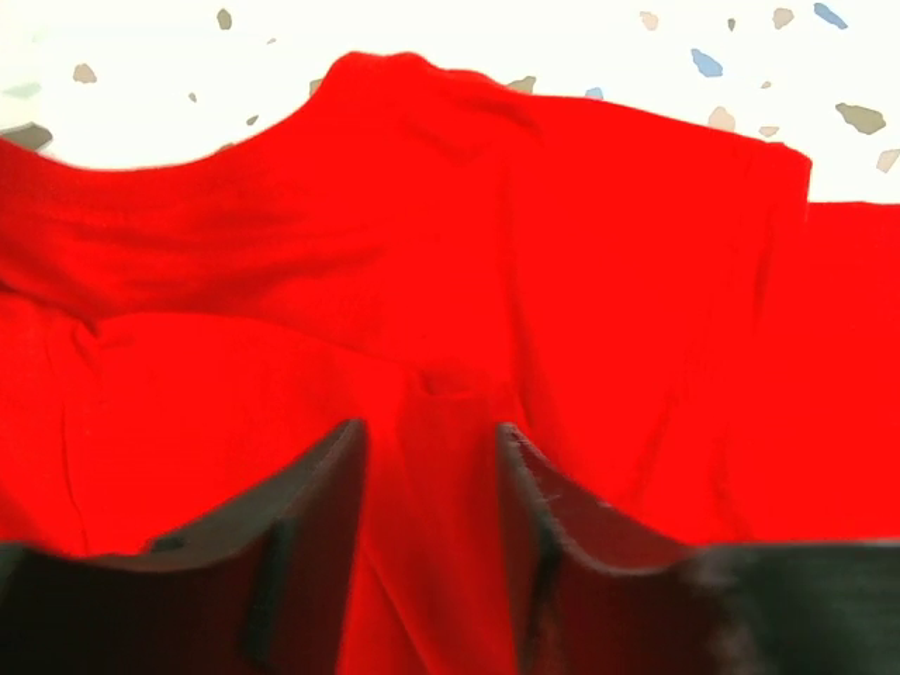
- How far forward, along the gripper's axis, is the red cloth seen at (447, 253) from the tips of the jaws, in m? Round it.
- 0.08 m
